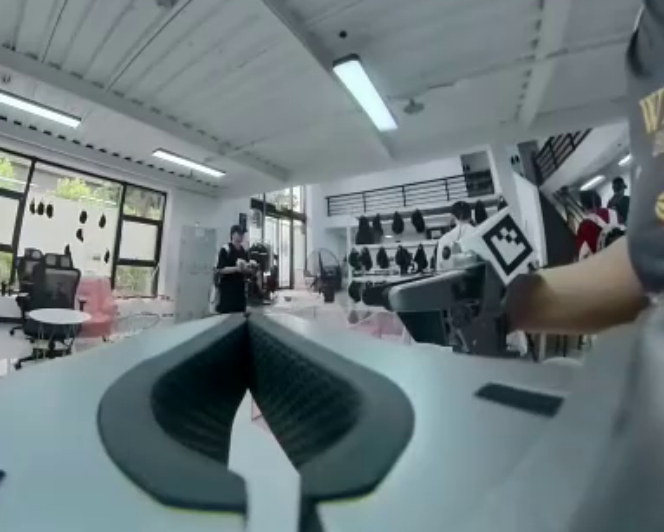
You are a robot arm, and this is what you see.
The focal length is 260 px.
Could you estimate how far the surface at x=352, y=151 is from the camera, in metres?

3.82 metres

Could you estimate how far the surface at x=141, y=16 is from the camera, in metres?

0.92 metres

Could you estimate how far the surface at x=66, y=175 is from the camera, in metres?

2.59 metres

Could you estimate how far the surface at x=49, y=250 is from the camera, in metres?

2.55 metres

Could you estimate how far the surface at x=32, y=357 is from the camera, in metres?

1.49 metres

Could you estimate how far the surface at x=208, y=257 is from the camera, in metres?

4.68 metres

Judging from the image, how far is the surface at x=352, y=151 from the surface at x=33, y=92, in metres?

4.38 metres

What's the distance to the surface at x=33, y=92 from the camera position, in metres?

1.16 metres

